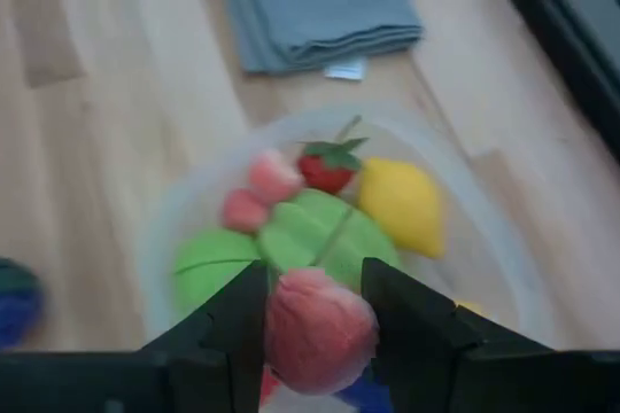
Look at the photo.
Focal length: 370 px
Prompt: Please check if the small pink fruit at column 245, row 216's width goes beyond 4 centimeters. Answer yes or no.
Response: No

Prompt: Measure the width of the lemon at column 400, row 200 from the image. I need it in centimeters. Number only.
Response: 4.3

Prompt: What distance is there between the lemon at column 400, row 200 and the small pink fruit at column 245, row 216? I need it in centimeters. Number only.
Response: 8.0

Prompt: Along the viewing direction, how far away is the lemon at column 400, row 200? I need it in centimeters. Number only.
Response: 18.9

